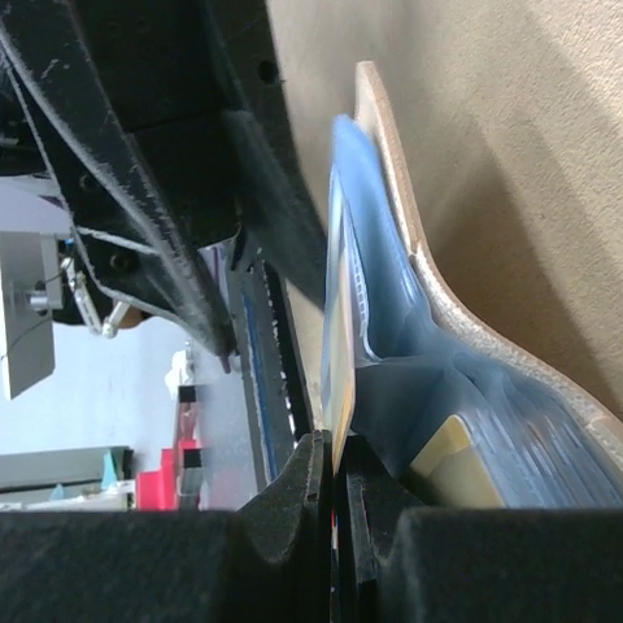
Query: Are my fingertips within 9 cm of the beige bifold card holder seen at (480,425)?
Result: yep
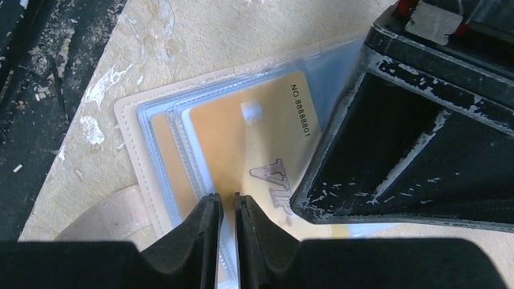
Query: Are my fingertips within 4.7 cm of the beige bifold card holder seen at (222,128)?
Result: yep
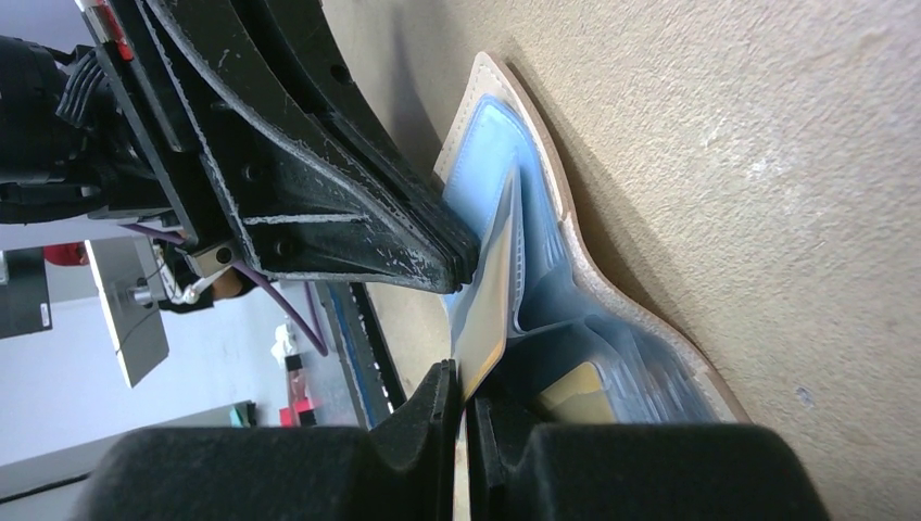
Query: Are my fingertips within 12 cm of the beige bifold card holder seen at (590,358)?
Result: yep
